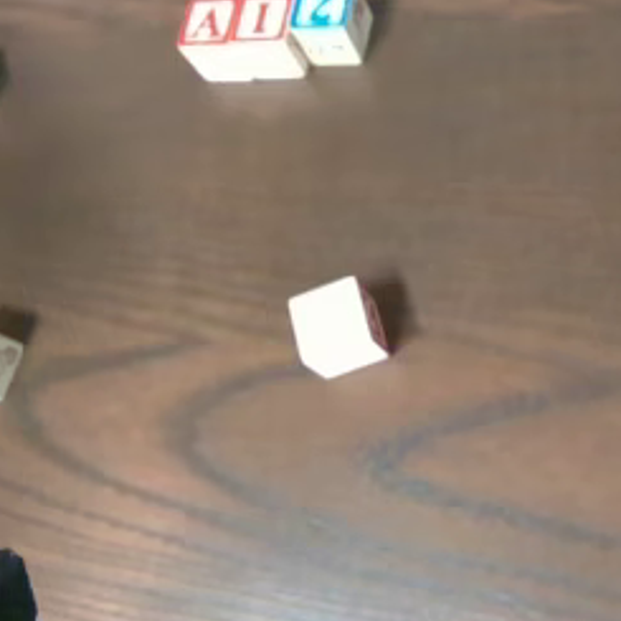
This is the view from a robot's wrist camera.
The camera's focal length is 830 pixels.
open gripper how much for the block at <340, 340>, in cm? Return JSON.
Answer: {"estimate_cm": 3.5}
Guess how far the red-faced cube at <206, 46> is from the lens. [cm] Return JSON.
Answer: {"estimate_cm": 41.1}
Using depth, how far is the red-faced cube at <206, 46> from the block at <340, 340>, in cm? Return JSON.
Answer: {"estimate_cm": 17.8}
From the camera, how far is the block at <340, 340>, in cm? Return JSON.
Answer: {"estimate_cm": 34.0}
